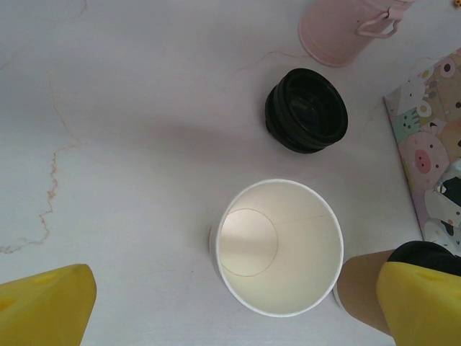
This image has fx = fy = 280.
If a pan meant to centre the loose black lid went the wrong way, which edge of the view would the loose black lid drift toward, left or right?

right

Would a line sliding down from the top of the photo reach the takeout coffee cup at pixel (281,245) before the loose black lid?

no

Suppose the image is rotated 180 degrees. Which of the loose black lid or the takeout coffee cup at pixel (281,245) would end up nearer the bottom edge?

the loose black lid

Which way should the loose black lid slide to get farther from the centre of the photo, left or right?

right

